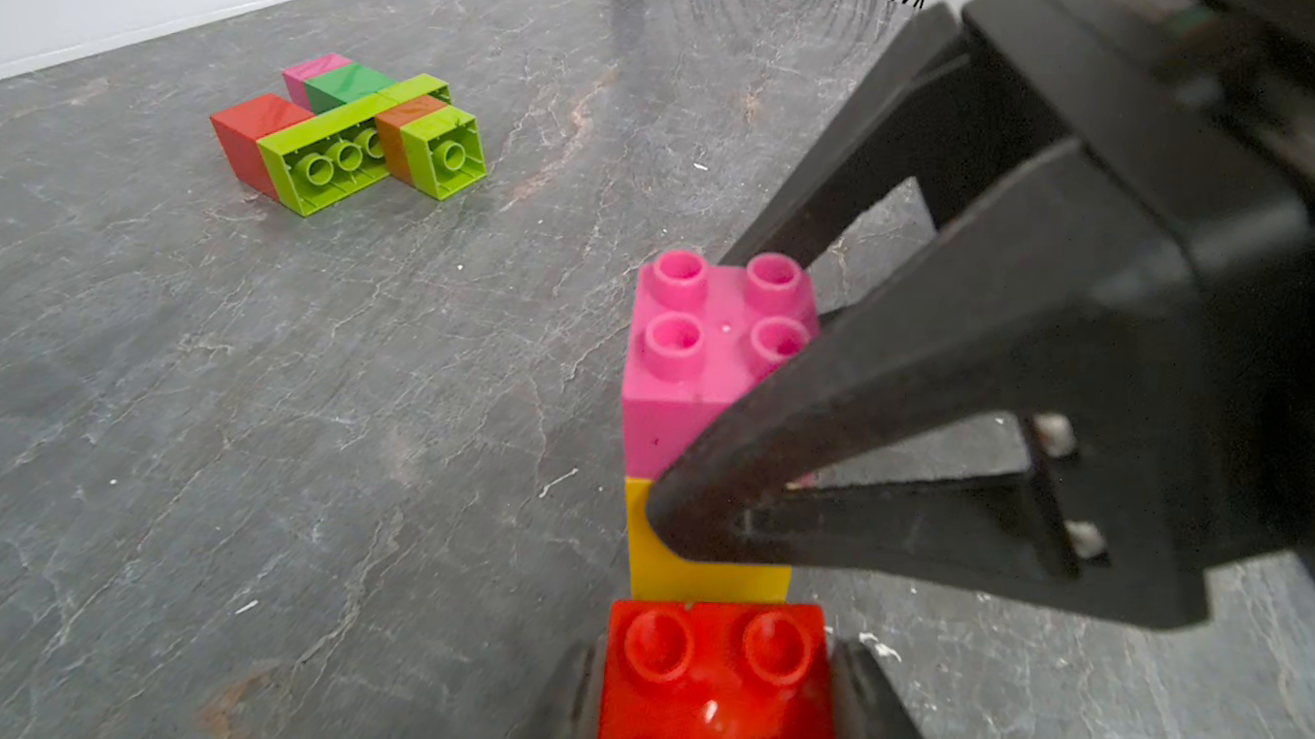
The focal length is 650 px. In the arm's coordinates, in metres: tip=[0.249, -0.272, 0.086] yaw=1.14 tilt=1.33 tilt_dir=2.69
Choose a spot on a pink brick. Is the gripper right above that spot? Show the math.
Pink brick: pixel (713, 346)
Going straight down, the gripper lands at: (716, 697)
Offset right in the image ≈ -0.003 m
Offset up in the image ≈ 0.038 m
Image right, in the arm's axes = (cos(yaw), sin(yaw)) = (cos(1.14), sin(1.14)) = (0.418, 0.909)
Image up, in the arm's axes = (-sin(yaw), cos(yaw)) = (-0.909, 0.418)
Move = offset right · image right + offset up · image up = -0.003 · (0.418, 0.909) + 0.038 · (-0.909, 0.418) = (-0.036, 0.013) m
New position = tip + move = (0.249, -0.272) + (-0.036, 0.013) = (0.213, -0.259) m
Length of the move = √((-0.036)² + 0.013²) = 0.038 m
Lined up (within 0.02 m)? 0.038 ≥ 0.02, so no
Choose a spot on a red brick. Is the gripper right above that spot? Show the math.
Red brick: pixel (713, 710)
Going straight down, the gripper lands at: (716, 697)
Offset right in the image ≈ -0.001 m
Offset up in the image ≈ -0.004 m
Image right, in the arm's axes = (cos(yaw), sin(yaw)) = (cos(1.14), sin(1.14)) = (0.418, 0.909)
Image up, in the arm's axes = (-sin(yaw), cos(yaw)) = (-0.909, 0.418)
Move = offset right · image right + offset up · image up = -0.001 · (0.418, 0.909) + (-0.004) · (-0.909, 0.418) = (0.003, -0.003) m
New position = tip + move = (0.249, -0.272) + (0.003, -0.003) = (0.252, -0.275) m
Length of the move = √(0.003² + (-0.003)²) = 0.004 m
Lined up (within 0.02 m)? 0.004 < 0.02, so yes
